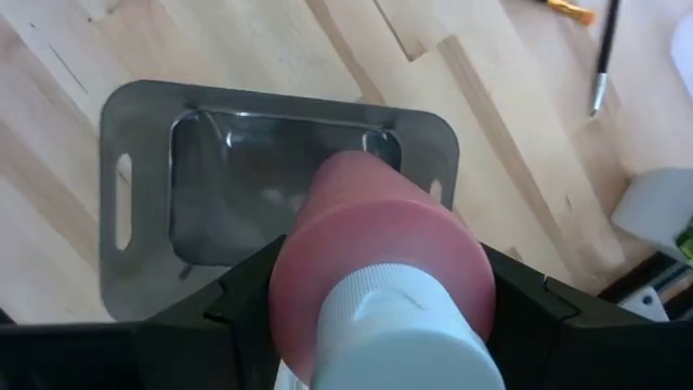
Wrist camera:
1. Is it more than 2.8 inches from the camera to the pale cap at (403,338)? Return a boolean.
False
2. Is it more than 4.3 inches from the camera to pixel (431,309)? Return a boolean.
False
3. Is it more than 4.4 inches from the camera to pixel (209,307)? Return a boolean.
False
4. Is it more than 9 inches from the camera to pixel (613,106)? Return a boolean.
True
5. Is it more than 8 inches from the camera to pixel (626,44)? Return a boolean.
True
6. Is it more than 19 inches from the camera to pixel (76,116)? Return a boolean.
False
